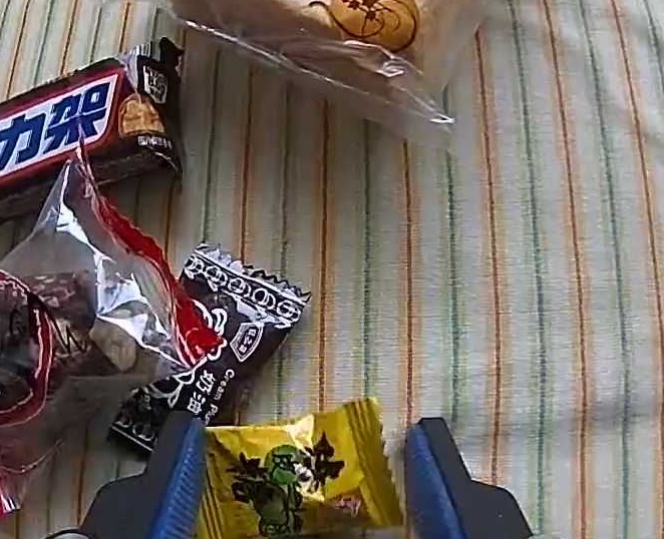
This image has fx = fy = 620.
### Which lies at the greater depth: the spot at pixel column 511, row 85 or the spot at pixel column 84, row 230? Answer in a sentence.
The more distant is the spot at pixel column 511, row 85.

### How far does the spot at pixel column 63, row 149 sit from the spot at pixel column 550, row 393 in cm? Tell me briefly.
Roughly 12 cm in a straight line.

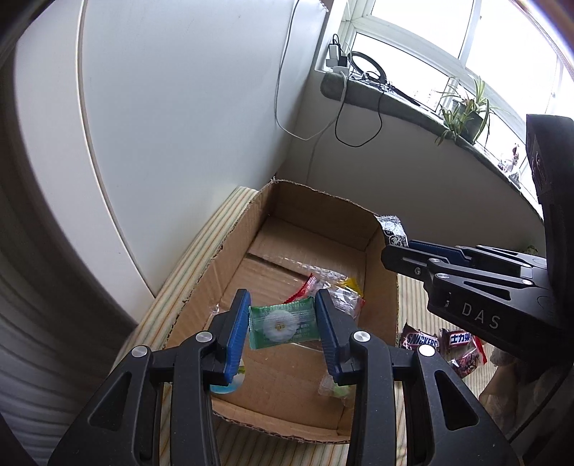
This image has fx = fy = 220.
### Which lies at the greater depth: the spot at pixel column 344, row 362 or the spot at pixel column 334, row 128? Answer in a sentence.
The more distant is the spot at pixel column 334, row 128.

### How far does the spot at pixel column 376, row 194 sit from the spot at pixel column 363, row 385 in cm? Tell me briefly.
Roughly 72 cm in a straight line.

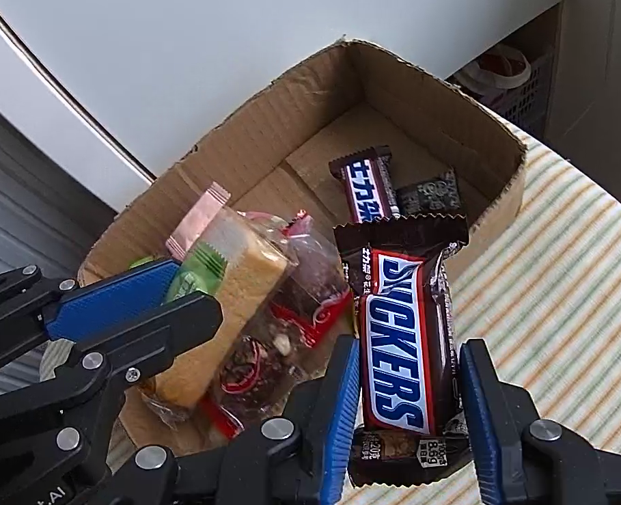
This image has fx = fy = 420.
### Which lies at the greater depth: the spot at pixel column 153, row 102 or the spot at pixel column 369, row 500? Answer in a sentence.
The more distant is the spot at pixel column 153, row 102.

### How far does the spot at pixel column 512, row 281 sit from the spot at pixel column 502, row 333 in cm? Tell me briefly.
Roughly 3 cm in a straight line.

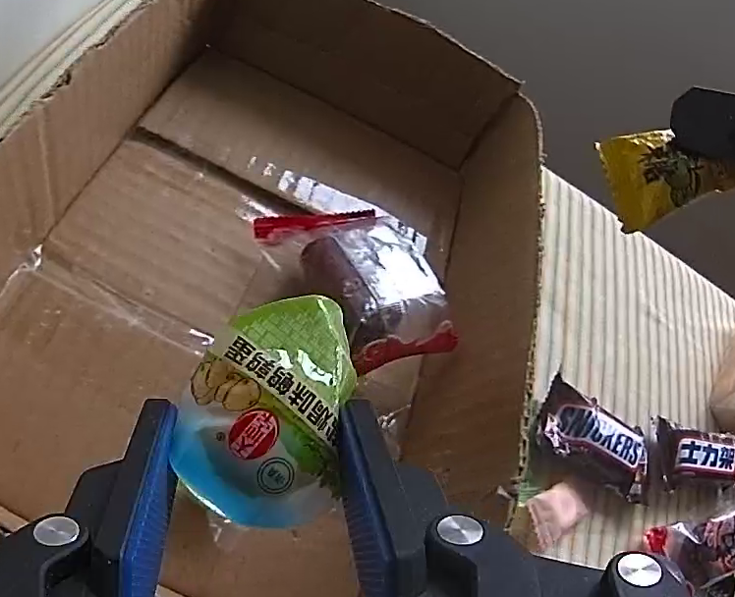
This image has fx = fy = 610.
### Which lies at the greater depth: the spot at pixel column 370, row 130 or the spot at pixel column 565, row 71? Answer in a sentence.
The more distant is the spot at pixel column 565, row 71.

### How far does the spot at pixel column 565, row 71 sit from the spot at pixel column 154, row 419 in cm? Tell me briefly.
Roughly 71 cm in a straight line.

